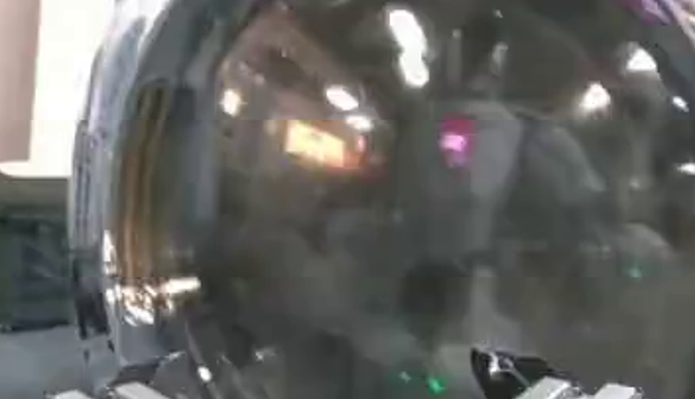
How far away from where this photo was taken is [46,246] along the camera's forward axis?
5.239 ft

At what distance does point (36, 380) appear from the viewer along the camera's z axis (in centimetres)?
134.7

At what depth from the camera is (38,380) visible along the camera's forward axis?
1.349 m

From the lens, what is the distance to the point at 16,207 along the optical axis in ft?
4.991

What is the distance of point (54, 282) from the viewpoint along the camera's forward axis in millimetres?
1634

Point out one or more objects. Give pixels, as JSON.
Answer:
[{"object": "door glass", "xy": [434, 154]}]

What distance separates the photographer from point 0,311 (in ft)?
5.105
